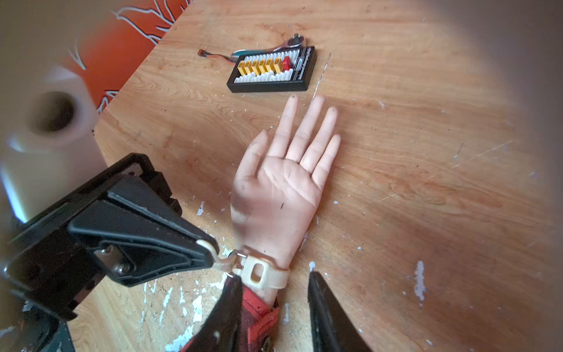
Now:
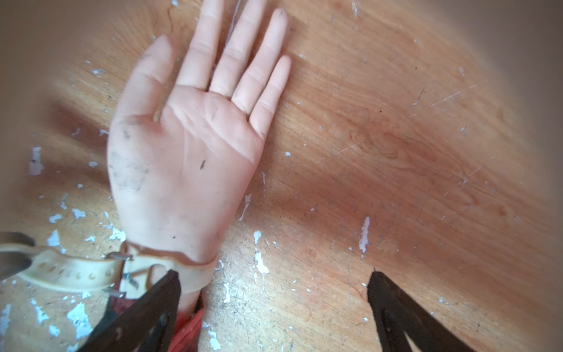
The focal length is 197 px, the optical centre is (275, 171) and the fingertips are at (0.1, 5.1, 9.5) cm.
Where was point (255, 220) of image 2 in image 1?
[311, 252]
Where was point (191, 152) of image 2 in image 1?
[275, 197]
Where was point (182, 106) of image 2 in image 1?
[270, 169]
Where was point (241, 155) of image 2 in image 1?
[306, 200]
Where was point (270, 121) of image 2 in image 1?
[326, 177]
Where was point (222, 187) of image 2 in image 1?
[294, 221]
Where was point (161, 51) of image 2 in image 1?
[262, 138]
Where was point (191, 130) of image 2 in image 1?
[275, 184]
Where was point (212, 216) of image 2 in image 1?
[287, 240]
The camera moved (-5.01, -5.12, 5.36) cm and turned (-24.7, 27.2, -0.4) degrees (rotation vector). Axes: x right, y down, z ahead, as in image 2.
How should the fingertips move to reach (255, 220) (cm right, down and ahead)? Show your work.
Same point in image 1: (311, 252)
Lens distortion: small
With the camera's turn undone = (311, 252) rotated by (24.7, -27.2, 0.4) degrees = (214, 162)
Parallax in y = 162 - 220 = -58 px
Pixels from centre = 162 - 171 = -9 px
Depth = (focal length × move down - pixels from centre × move ahead) / parallax = (197 × (-5.12) - (-9) × 5.36) / (-58) = (-1008.64 - (-48.24)) / (-58) = -960.4 / (-58) = 16.6 cm
Right of the camera ≈ -1.7 cm
Down from the camera ≈ 3.8 cm
Offset = (right, down, depth) - fingertips = (-1.7, 3.8, 16.6) - (0.1, 5.1, 9.5) = (-1.8, -1.3, 7.1) cm
Would the fingertips close on that exact spot? no
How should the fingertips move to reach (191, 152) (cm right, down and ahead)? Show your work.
Same point in image 1: (275, 197)
Lens distortion: small, but non-square pixels can throw off triangulation
Depth ≈ 12.1 cm
Right of the camera = (x - centre x) × depth / focal length = (191 - 275) × 12.1 / 197 = -5.2 cm
Down from the camera = (y - centre y) × depth / focal length = (152 - 171) × 12.1 / 197 = -1.2 cm
Offset = (right, down, depth) - fingertips = (-5.2, -1.2, 12.1) - (0.1, 5.1, 9.5) = (-5.3, -6.3, 2.6) cm
Would the fingertips close on that exact spot? no
